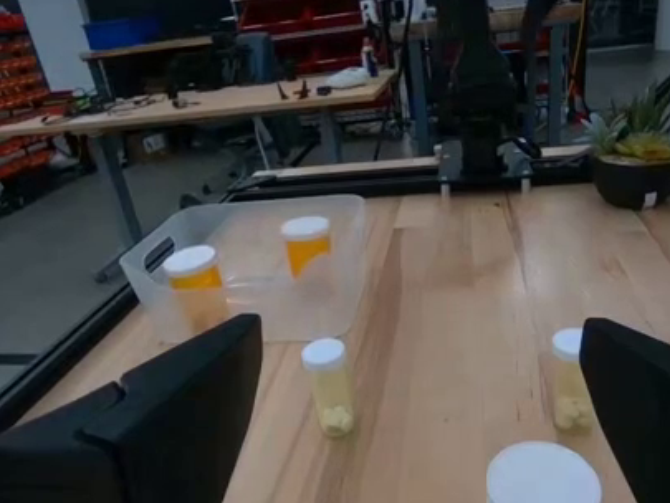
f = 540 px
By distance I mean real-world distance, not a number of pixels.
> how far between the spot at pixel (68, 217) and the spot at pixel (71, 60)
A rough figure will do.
approx. 126 cm
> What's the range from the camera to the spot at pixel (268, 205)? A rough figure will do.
approx. 57 cm
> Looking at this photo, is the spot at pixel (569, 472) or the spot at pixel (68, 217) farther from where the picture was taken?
the spot at pixel (68, 217)
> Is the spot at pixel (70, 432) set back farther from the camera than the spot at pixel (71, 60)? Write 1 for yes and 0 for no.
0
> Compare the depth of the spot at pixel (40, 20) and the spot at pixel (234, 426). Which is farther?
the spot at pixel (40, 20)
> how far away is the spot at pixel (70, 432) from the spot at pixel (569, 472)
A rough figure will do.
approx. 21 cm
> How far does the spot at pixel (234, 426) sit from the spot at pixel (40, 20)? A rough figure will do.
approx. 500 cm
